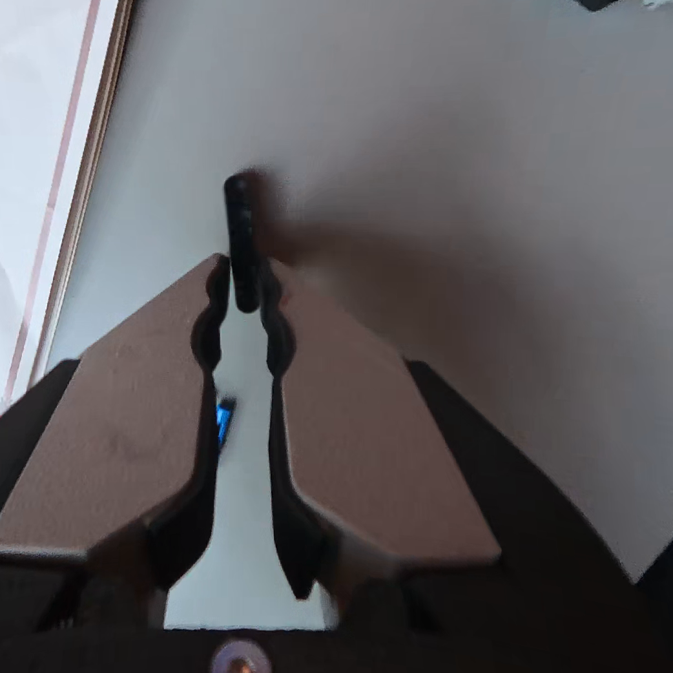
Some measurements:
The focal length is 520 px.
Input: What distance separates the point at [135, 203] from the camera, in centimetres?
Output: Its depth is about 14.2 cm.
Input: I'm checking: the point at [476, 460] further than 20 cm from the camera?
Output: No
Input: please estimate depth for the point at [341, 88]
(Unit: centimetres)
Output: 14.6 cm, roughly.
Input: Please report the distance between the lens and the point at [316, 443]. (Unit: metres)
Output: 0.081 m or so.
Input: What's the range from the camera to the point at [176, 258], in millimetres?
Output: Roughly 149 mm.
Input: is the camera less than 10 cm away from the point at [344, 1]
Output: No
